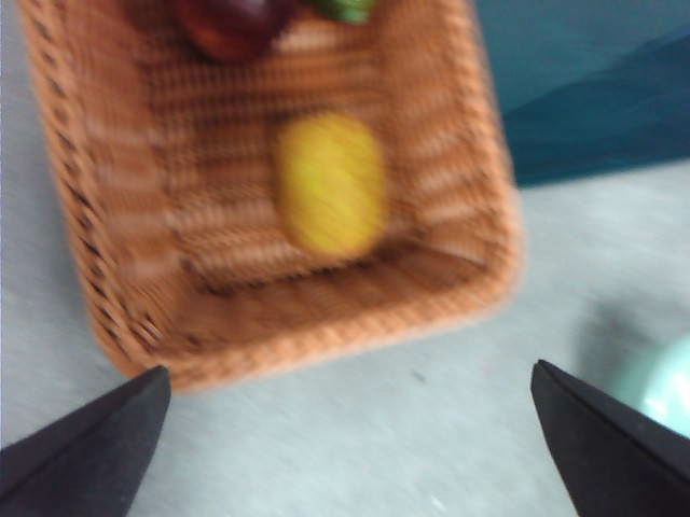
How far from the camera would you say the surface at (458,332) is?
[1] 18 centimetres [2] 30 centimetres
[2] 30 centimetres
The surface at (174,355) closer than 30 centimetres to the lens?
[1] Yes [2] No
[1] Yes
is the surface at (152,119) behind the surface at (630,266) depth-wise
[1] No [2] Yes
[1] No
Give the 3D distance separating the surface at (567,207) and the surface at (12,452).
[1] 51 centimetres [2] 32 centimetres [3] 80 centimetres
[2] 32 centimetres
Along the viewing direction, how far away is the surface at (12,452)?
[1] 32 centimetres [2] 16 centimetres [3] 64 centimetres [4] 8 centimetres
[4] 8 centimetres
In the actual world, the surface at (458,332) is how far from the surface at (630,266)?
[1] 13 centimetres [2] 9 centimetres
[1] 13 centimetres
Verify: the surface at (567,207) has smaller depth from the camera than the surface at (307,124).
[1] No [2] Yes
[1] No
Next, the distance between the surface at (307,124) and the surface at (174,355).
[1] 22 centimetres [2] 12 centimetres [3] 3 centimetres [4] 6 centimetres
[2] 12 centimetres
